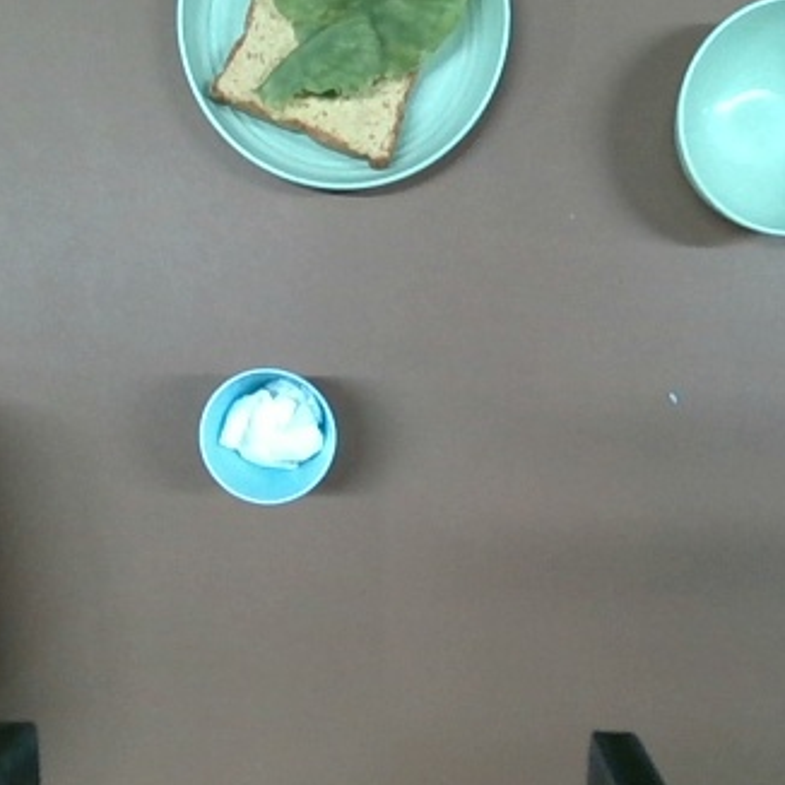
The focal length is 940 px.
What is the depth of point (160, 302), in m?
0.596
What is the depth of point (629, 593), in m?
0.612
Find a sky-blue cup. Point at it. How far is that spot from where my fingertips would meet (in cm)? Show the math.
Where the fingertips would meet: at (315, 782), depth ≈ 16.4 cm
Sky-blue cup: at (261, 485), depth ≈ 55.9 cm
Forward = object depth − fingertip depth = 55.9 − 16.4 = 39.5 cm
Right of the fingertips ≈ -5.7 cm
Down from the fingertips ≈ -2.9 cm
Distance = √(forward² + right² + down²) = √(39.5² + (-5.7)² + (-2.9)²) = 40.0 cm
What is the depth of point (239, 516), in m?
0.611
